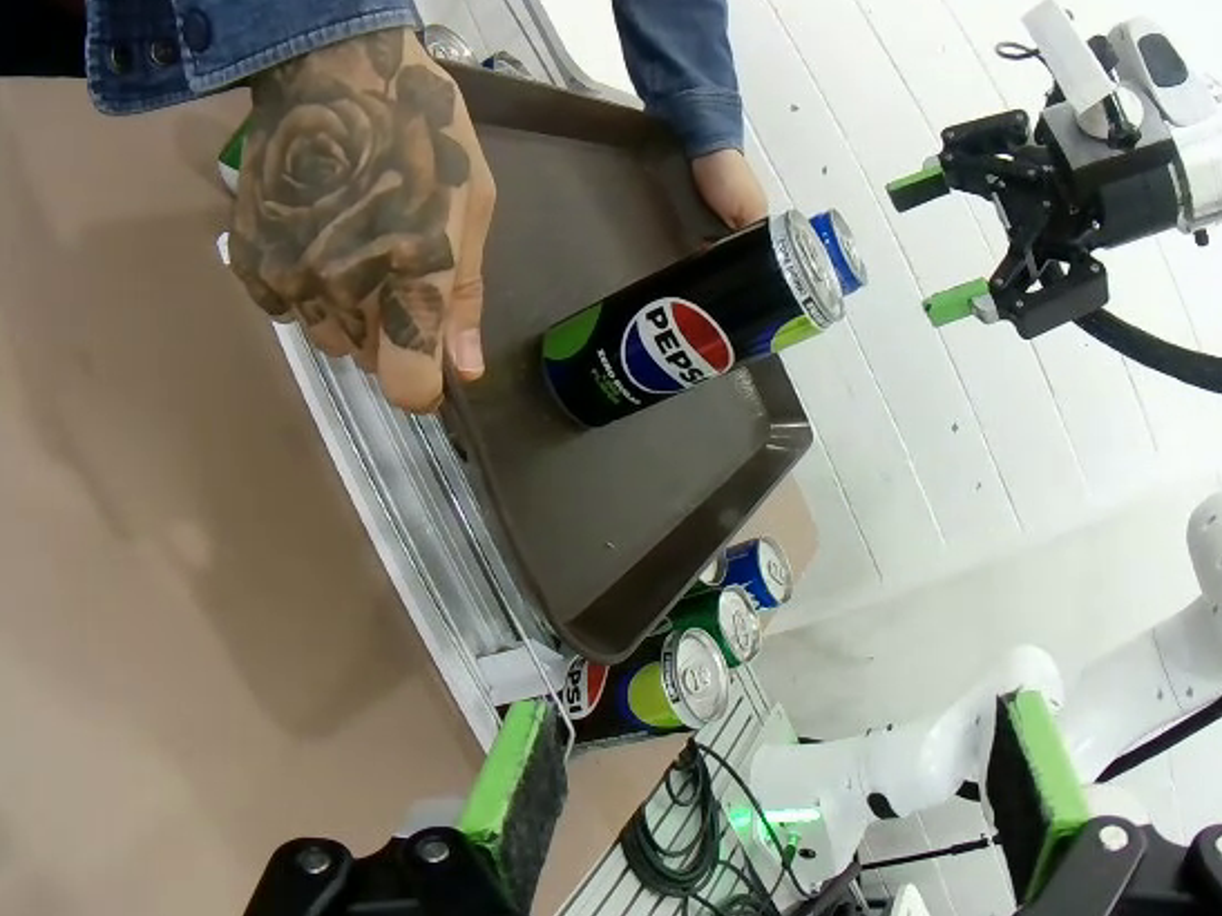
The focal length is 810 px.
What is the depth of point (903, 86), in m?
1.610
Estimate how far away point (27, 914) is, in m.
0.217
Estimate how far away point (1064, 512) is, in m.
1.670
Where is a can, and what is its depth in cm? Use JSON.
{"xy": [707, 316], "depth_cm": 35.7}
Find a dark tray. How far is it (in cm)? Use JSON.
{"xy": [611, 517], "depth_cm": 42.1}
